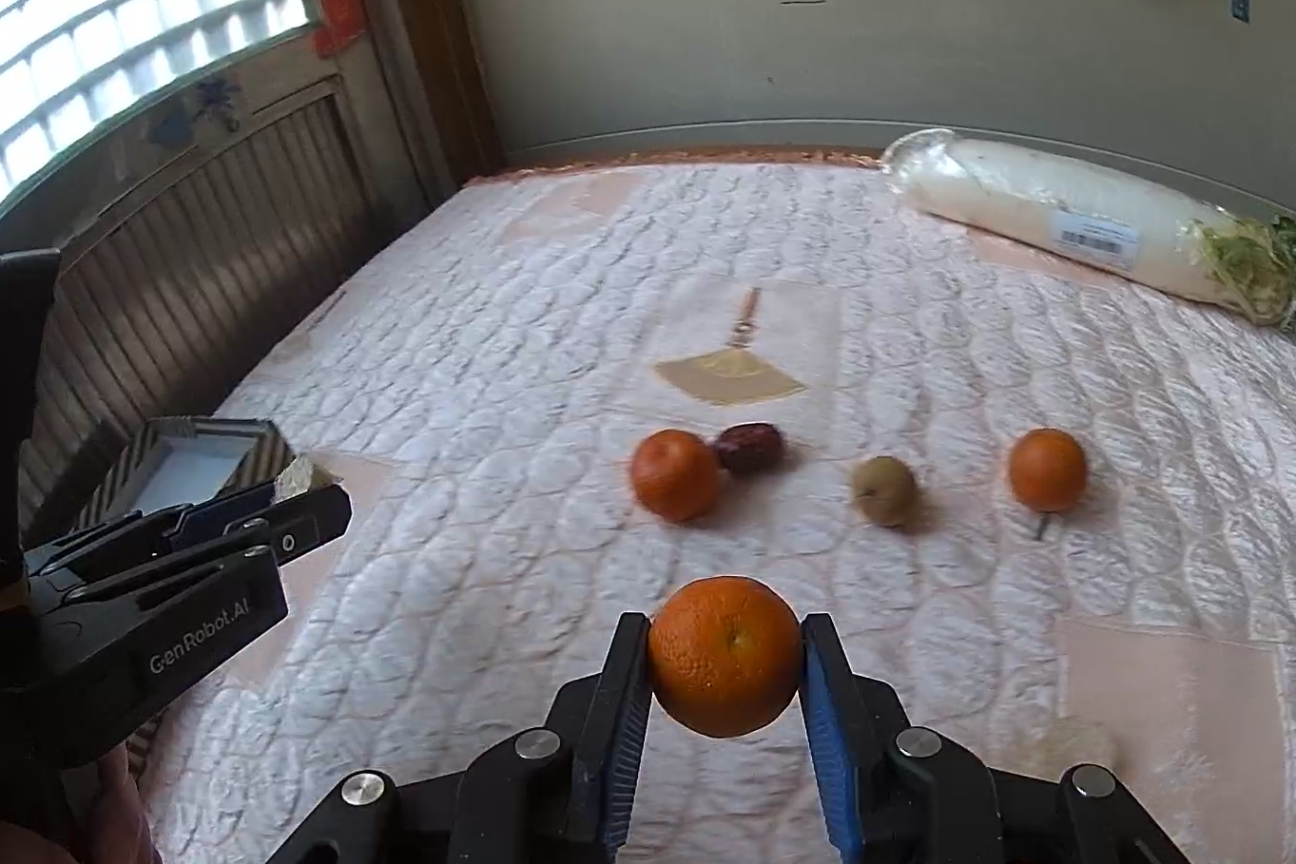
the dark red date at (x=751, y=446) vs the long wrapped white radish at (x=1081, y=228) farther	long wrapped white radish
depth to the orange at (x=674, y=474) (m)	0.208
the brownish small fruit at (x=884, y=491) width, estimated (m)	0.025
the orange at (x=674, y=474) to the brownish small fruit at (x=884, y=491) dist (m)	0.074
